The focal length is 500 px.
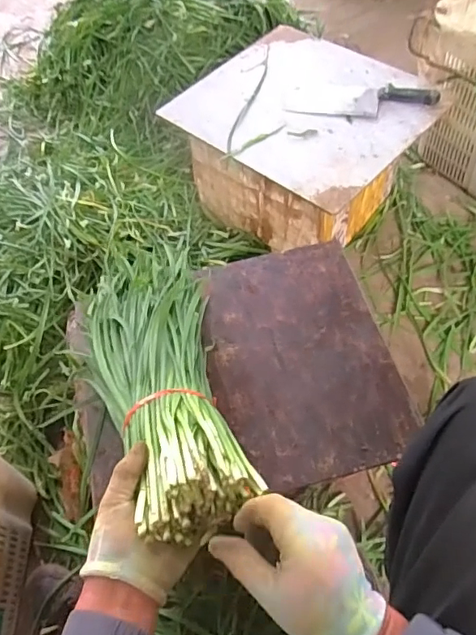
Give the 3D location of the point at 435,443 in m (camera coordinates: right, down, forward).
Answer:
(0.195, 0.124, 0.495)

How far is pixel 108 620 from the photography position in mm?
400

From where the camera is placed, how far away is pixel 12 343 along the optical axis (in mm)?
977

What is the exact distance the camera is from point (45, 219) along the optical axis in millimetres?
1114

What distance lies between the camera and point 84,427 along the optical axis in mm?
712

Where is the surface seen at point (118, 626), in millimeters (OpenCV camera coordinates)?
(-95, 244, 397)

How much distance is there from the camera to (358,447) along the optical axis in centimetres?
65.8

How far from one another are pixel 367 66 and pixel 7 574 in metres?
1.132

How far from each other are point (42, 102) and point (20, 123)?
0.092 m

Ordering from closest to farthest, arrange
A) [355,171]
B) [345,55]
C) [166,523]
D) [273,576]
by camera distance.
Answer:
1. [273,576]
2. [166,523]
3. [355,171]
4. [345,55]

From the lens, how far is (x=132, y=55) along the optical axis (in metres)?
1.364

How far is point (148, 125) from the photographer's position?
4.410 feet

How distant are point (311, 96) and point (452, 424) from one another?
746 millimetres

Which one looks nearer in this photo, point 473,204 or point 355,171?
point 355,171

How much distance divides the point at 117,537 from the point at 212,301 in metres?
0.424

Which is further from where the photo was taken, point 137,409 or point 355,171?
point 355,171

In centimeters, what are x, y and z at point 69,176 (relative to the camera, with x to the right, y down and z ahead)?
(-41.1, -34.3, 122.3)

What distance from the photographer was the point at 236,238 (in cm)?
115.7

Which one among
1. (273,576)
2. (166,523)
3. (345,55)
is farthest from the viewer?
(345,55)

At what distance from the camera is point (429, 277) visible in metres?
1.088

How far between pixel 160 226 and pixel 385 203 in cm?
53.6

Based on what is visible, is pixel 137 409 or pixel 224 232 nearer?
pixel 137 409

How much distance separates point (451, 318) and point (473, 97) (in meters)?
0.438
